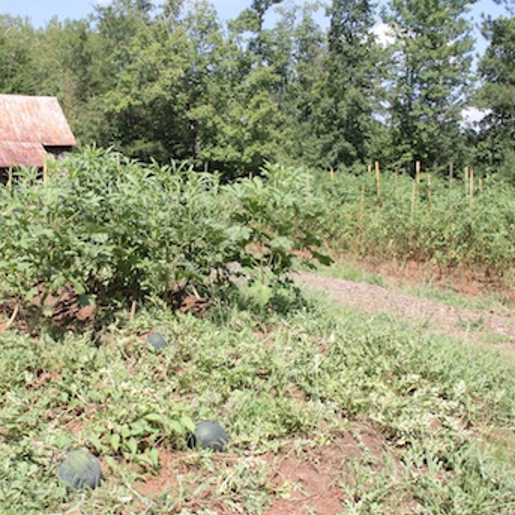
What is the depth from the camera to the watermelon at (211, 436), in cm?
295.9
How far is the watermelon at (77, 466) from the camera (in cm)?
265.8
